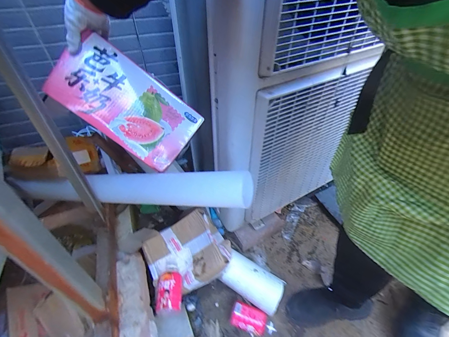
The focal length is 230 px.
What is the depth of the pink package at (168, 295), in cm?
65.4
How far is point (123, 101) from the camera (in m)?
0.541
